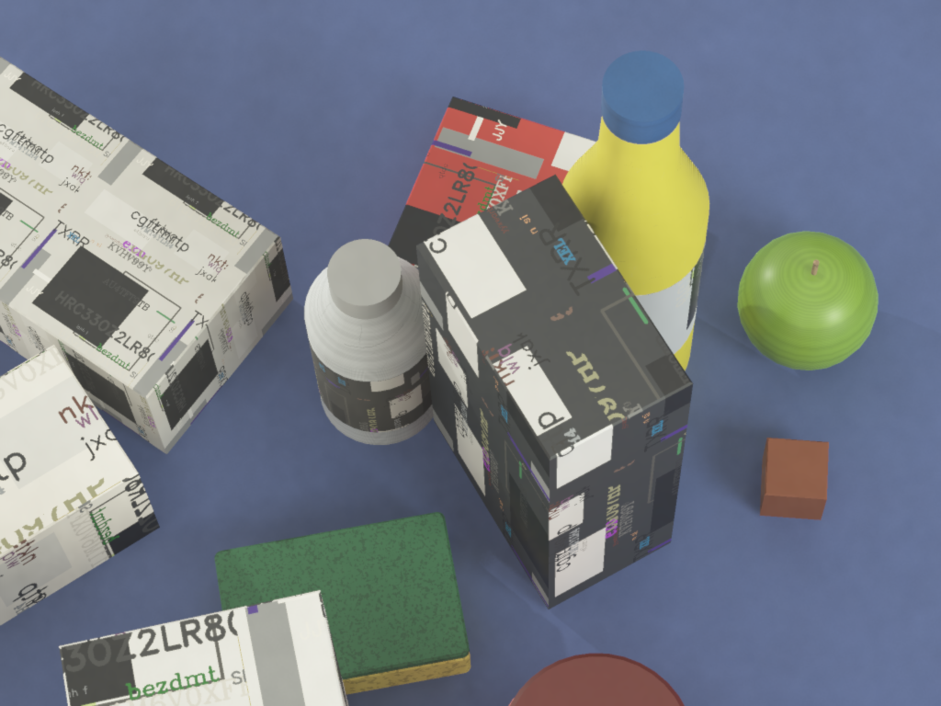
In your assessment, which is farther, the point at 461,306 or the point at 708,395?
the point at 708,395

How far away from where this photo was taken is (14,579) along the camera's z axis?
1.054 metres

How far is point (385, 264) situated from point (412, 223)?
0.366 feet

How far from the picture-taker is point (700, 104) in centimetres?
118.1

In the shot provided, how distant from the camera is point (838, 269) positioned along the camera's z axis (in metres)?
1.083

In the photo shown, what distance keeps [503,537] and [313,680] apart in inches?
8.02

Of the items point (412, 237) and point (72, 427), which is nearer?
point (72, 427)

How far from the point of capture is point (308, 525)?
3.609 feet

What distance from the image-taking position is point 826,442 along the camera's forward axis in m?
1.081

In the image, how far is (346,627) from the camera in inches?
41.36

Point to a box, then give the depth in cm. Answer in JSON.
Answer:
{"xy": [553, 389], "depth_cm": 93.2}

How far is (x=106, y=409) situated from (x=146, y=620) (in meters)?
0.099

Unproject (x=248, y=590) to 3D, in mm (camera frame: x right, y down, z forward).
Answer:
(-93, 100, 1058)

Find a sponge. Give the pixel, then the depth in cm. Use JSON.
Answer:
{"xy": [366, 596], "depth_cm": 105.6}

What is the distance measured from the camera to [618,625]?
1.078 meters

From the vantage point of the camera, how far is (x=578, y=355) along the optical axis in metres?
0.938

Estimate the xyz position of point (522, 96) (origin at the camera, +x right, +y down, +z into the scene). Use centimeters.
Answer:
(2.4, -12.1, 118.5)

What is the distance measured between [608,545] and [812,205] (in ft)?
0.688

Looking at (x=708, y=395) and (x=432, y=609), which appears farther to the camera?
(x=708, y=395)
